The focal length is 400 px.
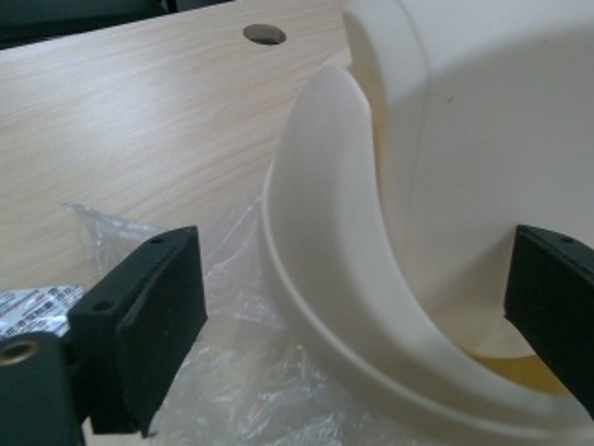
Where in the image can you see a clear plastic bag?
[229,370]

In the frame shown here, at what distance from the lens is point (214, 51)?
0.433 meters

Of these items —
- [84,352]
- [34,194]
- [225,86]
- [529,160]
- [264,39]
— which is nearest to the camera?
[84,352]

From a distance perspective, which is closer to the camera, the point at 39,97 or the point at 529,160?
the point at 529,160

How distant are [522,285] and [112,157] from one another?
0.304 m

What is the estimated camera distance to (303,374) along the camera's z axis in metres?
0.218

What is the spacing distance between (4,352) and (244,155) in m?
0.282

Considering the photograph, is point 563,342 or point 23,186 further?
point 23,186

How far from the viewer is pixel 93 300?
0.222 feet

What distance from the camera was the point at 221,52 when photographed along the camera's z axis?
432 millimetres

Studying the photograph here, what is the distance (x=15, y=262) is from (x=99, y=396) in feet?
0.746

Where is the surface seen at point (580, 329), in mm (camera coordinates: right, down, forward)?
(52, 20, 71)

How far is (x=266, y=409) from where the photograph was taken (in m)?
0.207

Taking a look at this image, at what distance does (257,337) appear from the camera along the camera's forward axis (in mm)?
232

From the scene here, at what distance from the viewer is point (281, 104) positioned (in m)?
0.387

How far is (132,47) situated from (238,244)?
0.895 feet

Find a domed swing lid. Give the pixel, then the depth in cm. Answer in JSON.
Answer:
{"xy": [516, 168], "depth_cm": 8.9}

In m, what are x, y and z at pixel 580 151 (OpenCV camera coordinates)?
(0.067, -0.017, 0.092)

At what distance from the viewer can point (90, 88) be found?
1.196 feet
